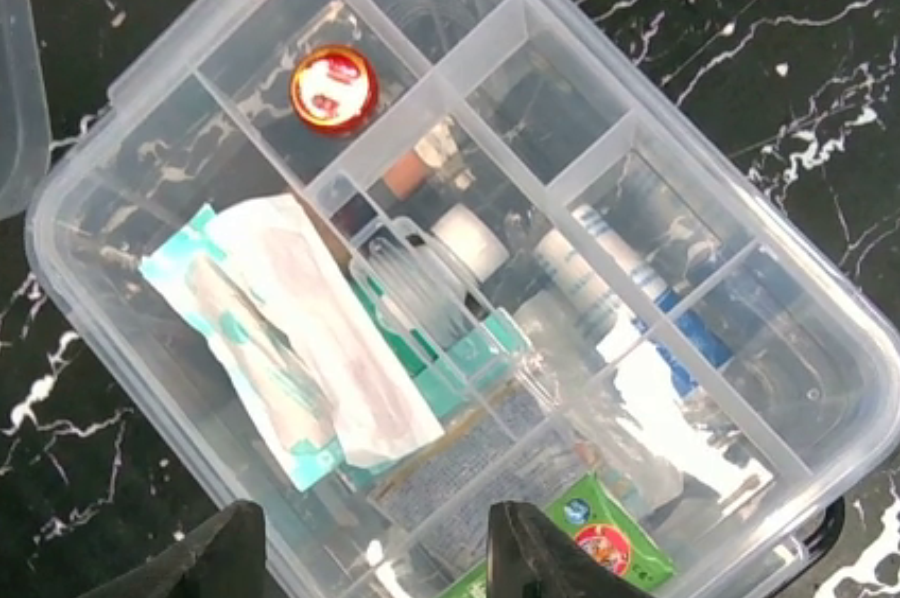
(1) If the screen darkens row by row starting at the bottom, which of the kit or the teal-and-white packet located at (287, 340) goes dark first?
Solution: the teal-and-white packet
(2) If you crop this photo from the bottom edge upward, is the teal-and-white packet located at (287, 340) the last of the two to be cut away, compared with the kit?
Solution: no
